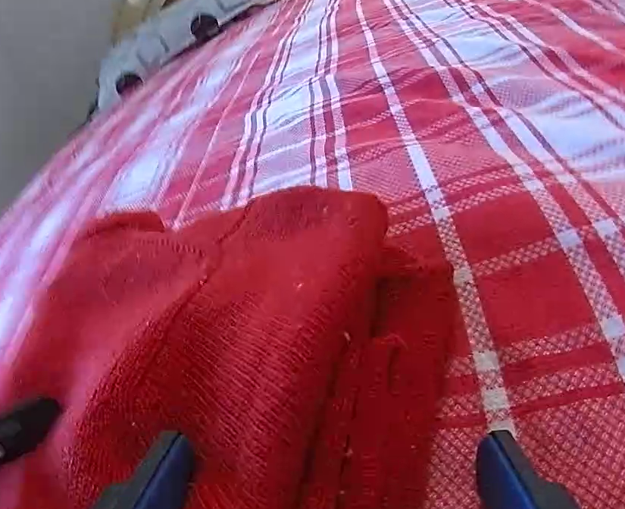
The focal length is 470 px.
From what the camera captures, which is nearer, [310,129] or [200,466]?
[200,466]

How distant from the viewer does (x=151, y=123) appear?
0.646 meters

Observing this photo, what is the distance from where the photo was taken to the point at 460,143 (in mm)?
222

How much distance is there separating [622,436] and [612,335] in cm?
3.1

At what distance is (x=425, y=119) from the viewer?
0.855ft

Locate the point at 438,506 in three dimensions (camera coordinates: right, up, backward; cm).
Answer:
(2.9, -5.8, -9.4)

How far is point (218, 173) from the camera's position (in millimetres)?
348

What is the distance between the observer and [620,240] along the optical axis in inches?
5.02

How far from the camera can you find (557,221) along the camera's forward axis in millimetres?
148

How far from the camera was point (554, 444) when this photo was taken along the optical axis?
9.1 cm

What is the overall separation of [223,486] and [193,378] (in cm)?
3.4

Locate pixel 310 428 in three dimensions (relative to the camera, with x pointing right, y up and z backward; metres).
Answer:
(-0.001, -0.041, -0.104)

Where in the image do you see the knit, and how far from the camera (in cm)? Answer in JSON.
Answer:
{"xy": [251, 361], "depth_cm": 11.5}

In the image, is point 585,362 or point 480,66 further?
point 480,66

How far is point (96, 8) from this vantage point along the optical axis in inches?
62.15

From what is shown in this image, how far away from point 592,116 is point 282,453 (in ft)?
0.683

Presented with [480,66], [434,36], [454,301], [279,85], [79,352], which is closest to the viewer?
[454,301]

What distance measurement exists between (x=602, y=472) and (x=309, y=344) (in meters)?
0.077
